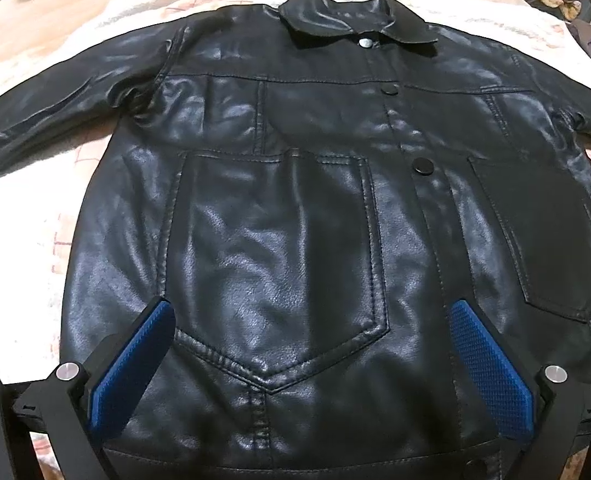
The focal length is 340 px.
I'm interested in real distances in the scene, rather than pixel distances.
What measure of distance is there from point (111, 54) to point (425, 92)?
0.337 meters

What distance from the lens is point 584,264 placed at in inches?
7.60

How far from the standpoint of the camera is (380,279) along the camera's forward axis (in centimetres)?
18.6

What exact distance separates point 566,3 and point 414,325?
208.2 centimetres

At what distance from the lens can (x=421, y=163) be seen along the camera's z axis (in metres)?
0.231

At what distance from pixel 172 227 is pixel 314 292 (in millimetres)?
90

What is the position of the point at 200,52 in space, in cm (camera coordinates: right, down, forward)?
(-9.9, -18.7, 29.5)

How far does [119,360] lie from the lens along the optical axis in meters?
0.078

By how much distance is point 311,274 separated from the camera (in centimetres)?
18.3

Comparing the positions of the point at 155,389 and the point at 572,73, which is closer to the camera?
the point at 155,389

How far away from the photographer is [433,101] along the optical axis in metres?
0.291

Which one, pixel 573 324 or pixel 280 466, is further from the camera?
pixel 573 324

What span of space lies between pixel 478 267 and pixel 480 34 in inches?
18.28

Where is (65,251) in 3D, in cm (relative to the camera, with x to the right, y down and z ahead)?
(-15.3, 1.1, 18.8)

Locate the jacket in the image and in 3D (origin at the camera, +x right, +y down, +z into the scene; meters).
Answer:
(290, 189), at (-0.003, -0.031, 0.209)

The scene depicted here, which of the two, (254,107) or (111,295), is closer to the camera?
(111,295)

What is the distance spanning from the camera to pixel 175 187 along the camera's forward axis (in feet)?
0.671

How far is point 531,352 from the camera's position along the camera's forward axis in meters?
0.165

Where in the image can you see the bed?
(37, 42)
